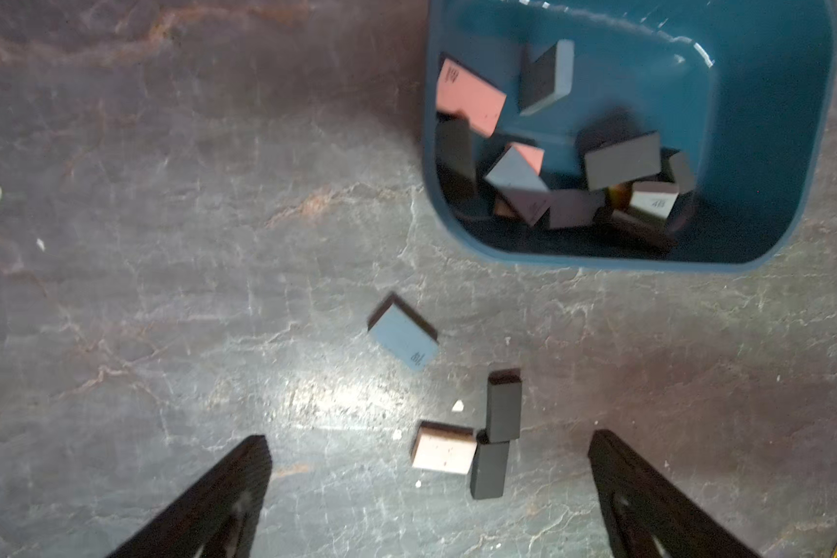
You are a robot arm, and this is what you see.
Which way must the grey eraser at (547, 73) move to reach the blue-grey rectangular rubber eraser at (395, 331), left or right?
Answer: Left.
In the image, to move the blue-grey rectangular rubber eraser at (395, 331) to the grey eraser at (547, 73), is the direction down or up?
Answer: Up.
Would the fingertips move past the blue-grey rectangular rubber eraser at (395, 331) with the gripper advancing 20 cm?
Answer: Yes.
